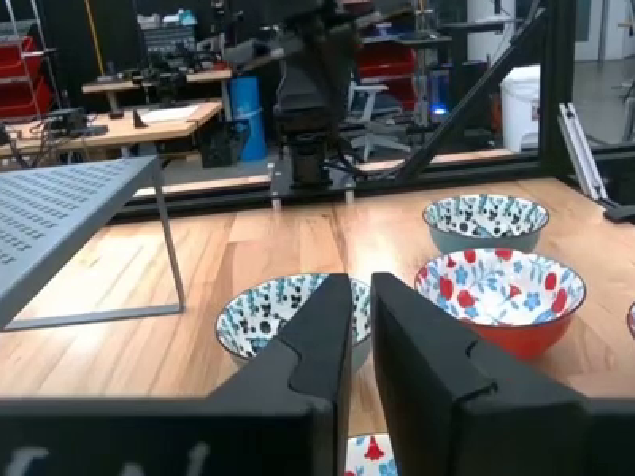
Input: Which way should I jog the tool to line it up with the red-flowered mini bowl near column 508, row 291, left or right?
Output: right
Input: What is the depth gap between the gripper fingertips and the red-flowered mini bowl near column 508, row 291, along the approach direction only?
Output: roughly 281 millimeters
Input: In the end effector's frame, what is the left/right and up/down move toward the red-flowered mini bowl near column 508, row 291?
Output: right 148 millimeters, down 152 millimeters
